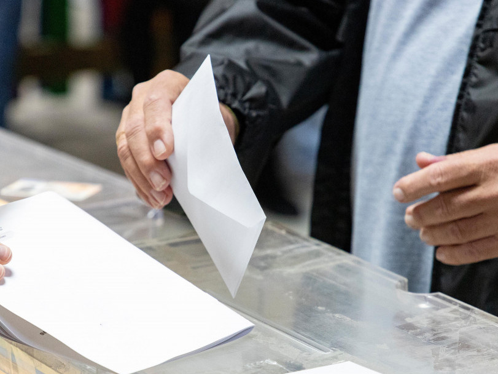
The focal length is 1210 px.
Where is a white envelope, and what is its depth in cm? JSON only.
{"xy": [213, 179], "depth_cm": 105.2}
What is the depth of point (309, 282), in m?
1.131
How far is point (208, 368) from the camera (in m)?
0.953
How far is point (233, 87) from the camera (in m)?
1.272
